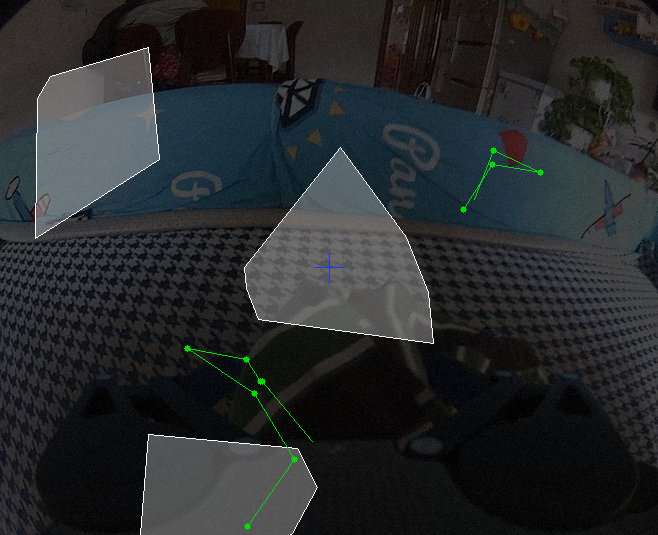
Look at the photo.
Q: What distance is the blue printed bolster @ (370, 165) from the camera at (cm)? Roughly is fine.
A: 38 centimetres
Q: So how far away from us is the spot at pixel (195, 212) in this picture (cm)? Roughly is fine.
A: 37 centimetres
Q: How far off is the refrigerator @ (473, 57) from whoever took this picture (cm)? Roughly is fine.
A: 167 centimetres
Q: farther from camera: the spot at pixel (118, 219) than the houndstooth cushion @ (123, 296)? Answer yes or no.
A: yes
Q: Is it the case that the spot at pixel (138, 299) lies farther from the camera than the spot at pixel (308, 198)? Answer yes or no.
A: no
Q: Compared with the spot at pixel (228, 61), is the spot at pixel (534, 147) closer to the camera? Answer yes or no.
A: yes
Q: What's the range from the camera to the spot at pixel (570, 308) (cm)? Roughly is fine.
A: 34 centimetres
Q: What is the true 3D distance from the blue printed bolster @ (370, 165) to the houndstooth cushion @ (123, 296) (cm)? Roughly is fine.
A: 34 centimetres
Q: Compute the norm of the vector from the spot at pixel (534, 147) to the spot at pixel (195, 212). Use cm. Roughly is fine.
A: 52 centimetres
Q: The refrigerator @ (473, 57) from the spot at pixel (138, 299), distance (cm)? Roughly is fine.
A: 254 centimetres
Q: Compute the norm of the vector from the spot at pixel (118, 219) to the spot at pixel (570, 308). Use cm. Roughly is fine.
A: 66 centimetres
